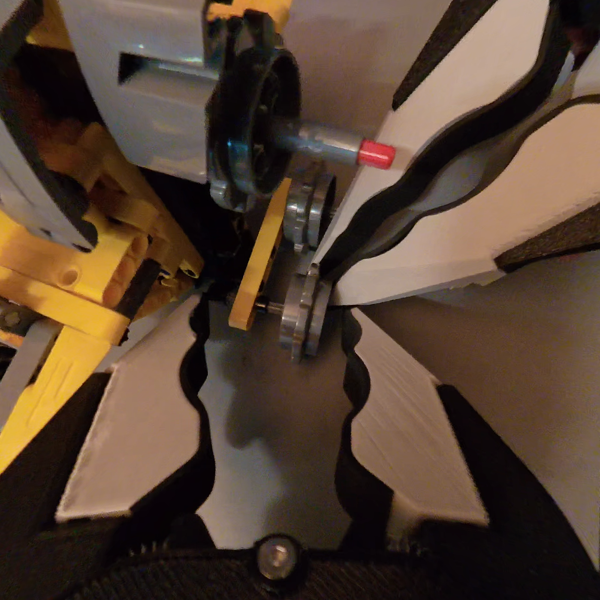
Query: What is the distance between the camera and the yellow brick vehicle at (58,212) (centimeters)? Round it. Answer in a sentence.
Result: The yellow brick vehicle at (58,212) sits about 7 cm away.
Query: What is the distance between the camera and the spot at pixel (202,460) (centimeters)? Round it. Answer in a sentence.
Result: The spot at pixel (202,460) sits about 7 cm away.
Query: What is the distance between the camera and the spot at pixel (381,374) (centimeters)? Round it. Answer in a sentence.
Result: The spot at pixel (381,374) sits about 9 cm away.
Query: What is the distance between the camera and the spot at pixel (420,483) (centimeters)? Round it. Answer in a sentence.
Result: The spot at pixel (420,483) sits about 6 cm away.
